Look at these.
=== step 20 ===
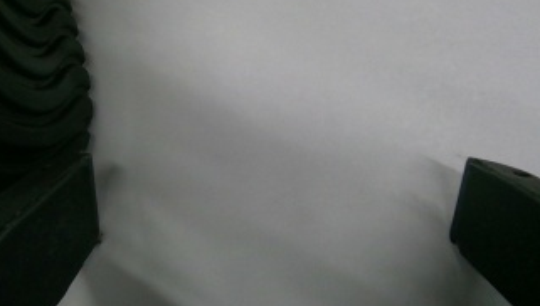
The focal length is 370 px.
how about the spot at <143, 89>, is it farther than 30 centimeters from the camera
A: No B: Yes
A

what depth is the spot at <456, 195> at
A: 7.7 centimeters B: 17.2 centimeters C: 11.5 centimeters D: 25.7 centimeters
C

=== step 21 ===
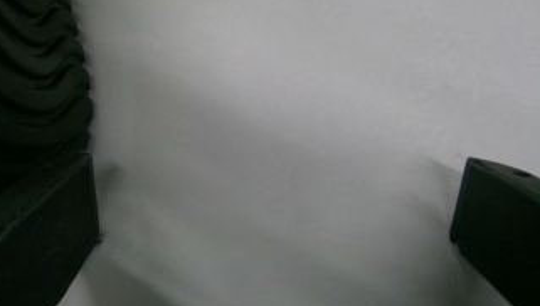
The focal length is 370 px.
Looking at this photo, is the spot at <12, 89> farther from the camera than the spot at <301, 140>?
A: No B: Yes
A

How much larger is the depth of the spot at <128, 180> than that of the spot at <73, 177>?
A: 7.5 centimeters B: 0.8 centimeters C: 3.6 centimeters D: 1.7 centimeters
C

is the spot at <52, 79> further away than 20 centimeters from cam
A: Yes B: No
B

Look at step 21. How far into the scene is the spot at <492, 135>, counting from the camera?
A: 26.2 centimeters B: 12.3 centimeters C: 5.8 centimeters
B

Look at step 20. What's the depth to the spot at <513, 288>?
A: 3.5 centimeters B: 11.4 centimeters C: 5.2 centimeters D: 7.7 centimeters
D

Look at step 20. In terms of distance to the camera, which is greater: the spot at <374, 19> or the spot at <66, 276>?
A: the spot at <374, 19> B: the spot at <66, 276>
A

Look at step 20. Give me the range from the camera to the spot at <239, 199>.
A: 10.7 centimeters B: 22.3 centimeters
A

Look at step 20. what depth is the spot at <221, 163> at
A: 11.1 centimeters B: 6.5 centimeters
A

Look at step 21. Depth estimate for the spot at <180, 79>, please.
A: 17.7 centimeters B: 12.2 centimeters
B

